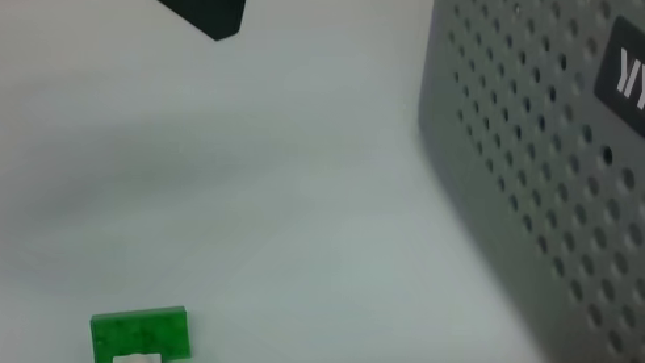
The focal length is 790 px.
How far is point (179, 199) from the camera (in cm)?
32.5
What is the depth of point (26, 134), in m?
0.357
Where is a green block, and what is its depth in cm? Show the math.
Pixel: (147, 332)
Edges: (93, 342), (186, 332)
Size in pixels = sqrt((186 - 93)^2 + (342 - 332)^2) = 94 px
Physical size: about 3.1 cm
Distance = focal length * physical size / size in pixels = 790 * 3.1 / 94 = 26.1 cm
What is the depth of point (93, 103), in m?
0.374
